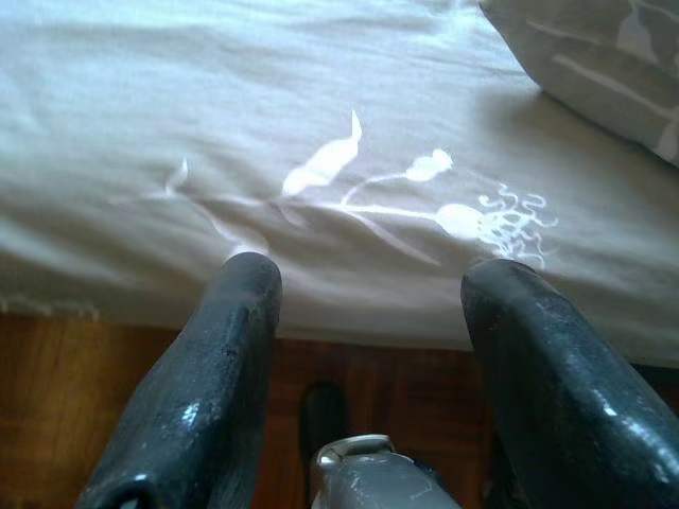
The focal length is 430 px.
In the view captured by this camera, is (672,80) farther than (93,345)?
No

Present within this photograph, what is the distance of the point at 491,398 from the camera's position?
8.7 centimetres

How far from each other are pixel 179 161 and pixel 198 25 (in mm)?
89

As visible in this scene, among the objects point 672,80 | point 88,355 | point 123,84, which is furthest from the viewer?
point 88,355

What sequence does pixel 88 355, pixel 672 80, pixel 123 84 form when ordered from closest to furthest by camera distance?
1. pixel 672 80
2. pixel 123 84
3. pixel 88 355

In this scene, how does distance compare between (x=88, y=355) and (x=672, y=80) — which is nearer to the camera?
(x=672, y=80)

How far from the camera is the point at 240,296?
0.244ft

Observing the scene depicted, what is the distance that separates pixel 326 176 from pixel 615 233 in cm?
17.9

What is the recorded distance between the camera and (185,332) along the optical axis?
2.66 inches

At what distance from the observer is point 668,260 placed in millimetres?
256

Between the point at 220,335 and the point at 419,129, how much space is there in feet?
0.74

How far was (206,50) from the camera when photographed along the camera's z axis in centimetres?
25.8

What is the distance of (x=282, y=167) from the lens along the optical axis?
0.25 meters

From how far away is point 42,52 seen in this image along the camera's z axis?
25.1 centimetres

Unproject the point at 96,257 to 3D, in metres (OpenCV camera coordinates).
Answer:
(-0.151, 0.002, 0.257)

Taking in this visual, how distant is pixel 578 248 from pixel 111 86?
11.67 inches

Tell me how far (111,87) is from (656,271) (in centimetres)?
34.8

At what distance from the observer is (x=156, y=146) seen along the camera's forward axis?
245mm

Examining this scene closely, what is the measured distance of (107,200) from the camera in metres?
0.24

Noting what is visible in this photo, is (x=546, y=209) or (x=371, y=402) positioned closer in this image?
(x=546, y=209)

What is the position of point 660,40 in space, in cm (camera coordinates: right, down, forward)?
(16.0, -10.8, 21.2)

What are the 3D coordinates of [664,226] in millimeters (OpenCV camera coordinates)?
(195, -17, 255)

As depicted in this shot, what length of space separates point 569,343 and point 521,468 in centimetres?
2.7
